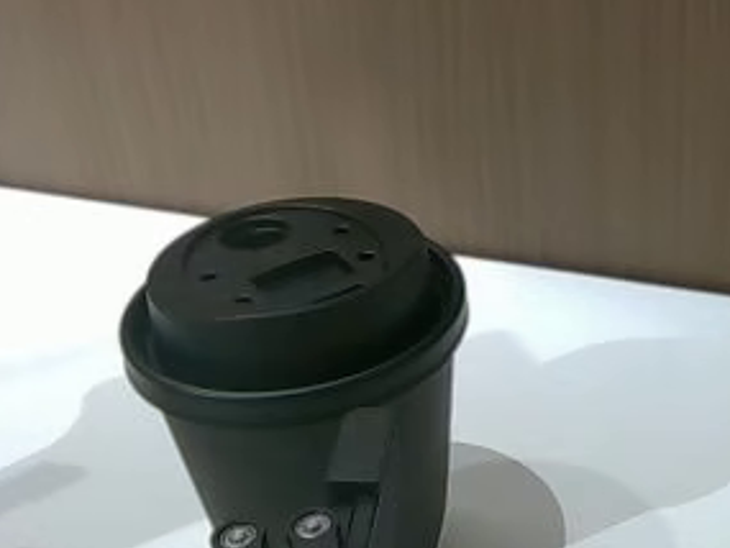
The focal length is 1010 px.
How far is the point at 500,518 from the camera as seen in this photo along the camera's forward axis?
33.0cm

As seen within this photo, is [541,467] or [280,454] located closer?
[280,454]

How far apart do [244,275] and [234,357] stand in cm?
2.7

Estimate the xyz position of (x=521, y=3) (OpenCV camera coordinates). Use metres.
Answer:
(0.063, -0.109, 0.402)

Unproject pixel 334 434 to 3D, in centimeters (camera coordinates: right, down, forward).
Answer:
(-0.7, 3.9, 24.9)

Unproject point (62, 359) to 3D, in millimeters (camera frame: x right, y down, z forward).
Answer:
(-129, 38, 466)

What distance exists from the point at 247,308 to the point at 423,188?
0.748 ft

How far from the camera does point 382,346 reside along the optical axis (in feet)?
0.83

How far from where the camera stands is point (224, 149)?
51.4cm

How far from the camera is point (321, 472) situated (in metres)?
0.26

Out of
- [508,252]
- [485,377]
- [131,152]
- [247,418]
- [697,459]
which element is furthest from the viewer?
[131,152]

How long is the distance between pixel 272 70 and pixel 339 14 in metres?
0.05

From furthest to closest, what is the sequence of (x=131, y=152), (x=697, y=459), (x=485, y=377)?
(x=131, y=152) > (x=485, y=377) > (x=697, y=459)

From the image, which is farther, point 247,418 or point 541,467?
point 541,467

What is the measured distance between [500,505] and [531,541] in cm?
2.0

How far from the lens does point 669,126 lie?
396mm

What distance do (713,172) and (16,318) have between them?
1.074ft

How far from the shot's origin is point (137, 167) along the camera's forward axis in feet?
1.80

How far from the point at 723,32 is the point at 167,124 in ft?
0.92

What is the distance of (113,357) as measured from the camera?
18.09 inches

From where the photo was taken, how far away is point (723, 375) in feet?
1.24

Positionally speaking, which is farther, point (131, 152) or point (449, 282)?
point (131, 152)

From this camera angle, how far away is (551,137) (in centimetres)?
42.4
